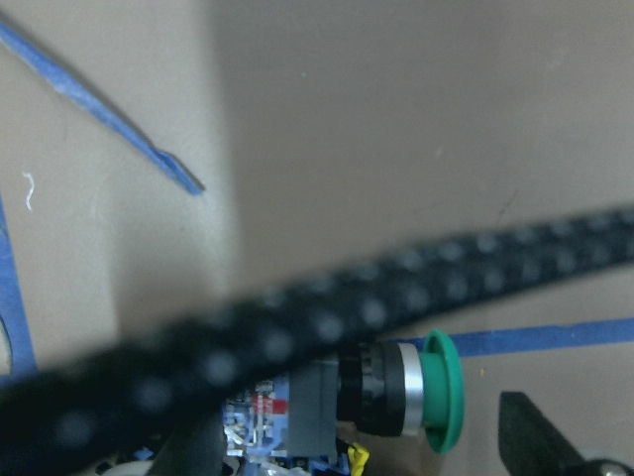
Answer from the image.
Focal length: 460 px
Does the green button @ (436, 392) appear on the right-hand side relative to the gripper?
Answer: Yes
